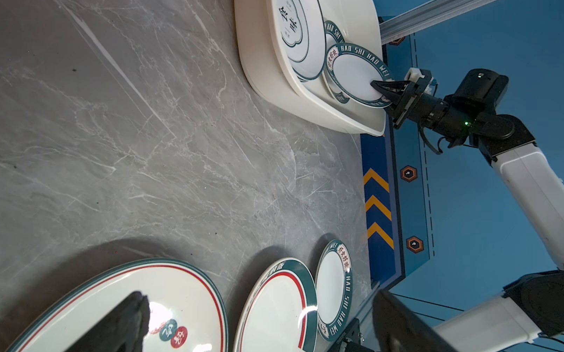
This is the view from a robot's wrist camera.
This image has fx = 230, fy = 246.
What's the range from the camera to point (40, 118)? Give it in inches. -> I'd say 6.3 in.
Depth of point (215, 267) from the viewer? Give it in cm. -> Maybe 28.6 cm.
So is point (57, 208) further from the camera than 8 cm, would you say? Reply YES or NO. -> YES
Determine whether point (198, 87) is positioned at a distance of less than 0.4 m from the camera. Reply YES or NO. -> YES
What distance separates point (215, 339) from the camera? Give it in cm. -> It's about 26.1 cm away.
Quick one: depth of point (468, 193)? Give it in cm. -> 67.0 cm or so.
